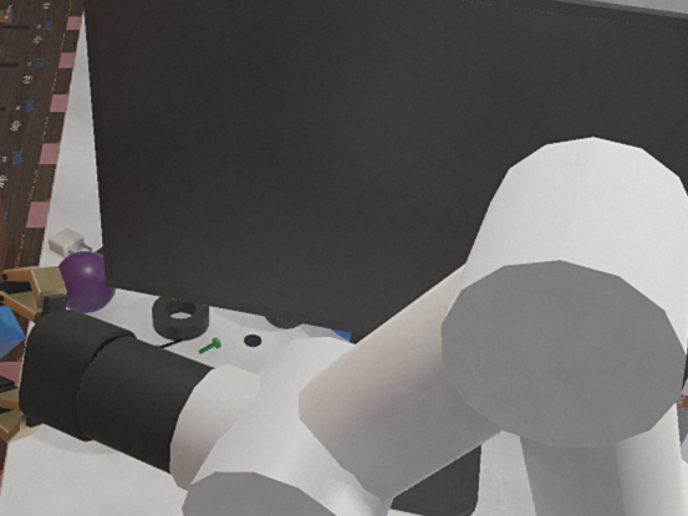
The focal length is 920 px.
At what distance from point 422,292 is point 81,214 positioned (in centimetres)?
53.7

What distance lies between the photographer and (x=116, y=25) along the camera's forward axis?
0.669 m

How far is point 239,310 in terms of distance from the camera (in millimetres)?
808

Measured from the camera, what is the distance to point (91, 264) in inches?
37.07

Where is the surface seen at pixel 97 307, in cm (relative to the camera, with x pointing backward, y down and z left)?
(-95.4, 5.2, 26.1)

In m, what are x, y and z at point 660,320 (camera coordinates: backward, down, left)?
(-0.386, 0.026, -0.130)

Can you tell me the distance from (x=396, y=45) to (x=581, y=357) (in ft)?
1.020

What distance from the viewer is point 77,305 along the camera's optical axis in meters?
0.942

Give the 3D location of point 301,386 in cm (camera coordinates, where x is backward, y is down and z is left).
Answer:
(-51.6, 7.3, 2.4)

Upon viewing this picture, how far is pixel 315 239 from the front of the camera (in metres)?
0.750

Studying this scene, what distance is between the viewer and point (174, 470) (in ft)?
1.737

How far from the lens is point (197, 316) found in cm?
96.1

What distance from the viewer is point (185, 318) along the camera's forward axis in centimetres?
95.6

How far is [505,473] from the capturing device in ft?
2.810
